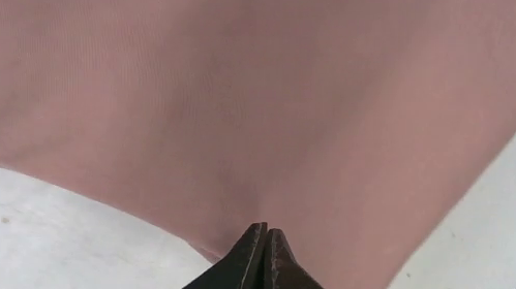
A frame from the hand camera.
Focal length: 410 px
Locate a pink cloth with one point. <262, 71>
